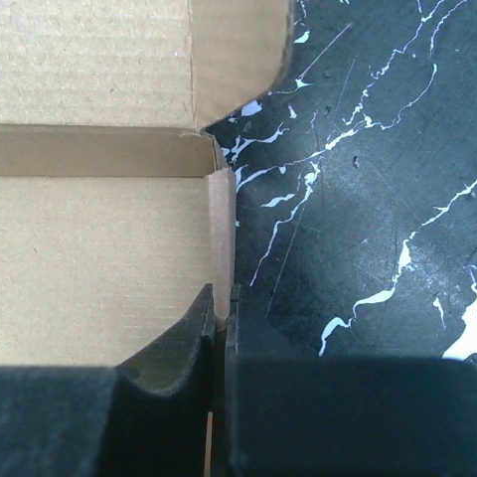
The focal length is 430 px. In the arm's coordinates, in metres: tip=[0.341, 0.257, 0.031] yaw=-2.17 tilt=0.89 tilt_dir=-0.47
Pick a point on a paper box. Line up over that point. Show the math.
Paper box: at (30, 178)
Where the gripper would land: (233, 289)
Offset right in the image ≈ -0.075 m
Offset up in the image ≈ 0.042 m
Image right, in the arm's axes = (cos(yaw), sin(yaw)) = (cos(-2.17), sin(-2.17)) = (-0.564, -0.826)
Image up, in the arm's axes = (-sin(yaw), cos(yaw)) = (0.826, -0.564)
Move = offset right * image right + offset up * image up = -0.075 * (-0.564, -0.826) + 0.042 * (0.826, -0.564) = (0.077, 0.038) m
Target = tip + move = (0.341, 0.257) + (0.077, 0.038) = (0.418, 0.295) m
Distance to move = sqrt(0.077^2 + 0.038^2) = 0.086 m
Lined up before moving (within 0.02 m)? 0.086 >= 0.02, so no
